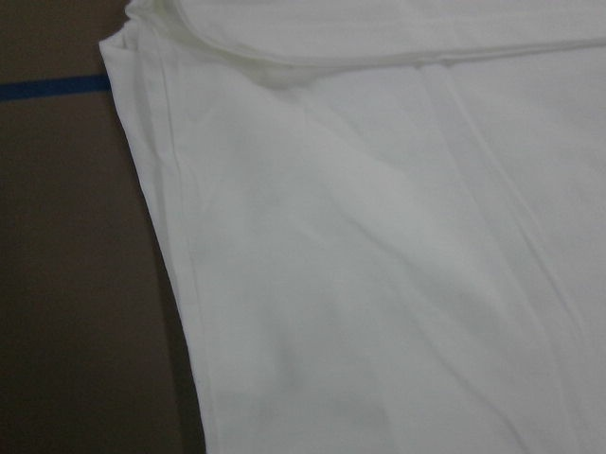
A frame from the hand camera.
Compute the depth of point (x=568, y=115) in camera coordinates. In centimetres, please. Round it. Somewhere near 28 centimetres.
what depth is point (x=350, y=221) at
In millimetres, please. Around 231 millimetres.
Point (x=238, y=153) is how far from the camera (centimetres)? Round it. Its depth is about 23 centimetres.
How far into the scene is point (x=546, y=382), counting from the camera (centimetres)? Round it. 23 centimetres or so.
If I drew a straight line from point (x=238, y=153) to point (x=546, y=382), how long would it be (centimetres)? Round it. Around 20 centimetres.
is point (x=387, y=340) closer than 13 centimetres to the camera no
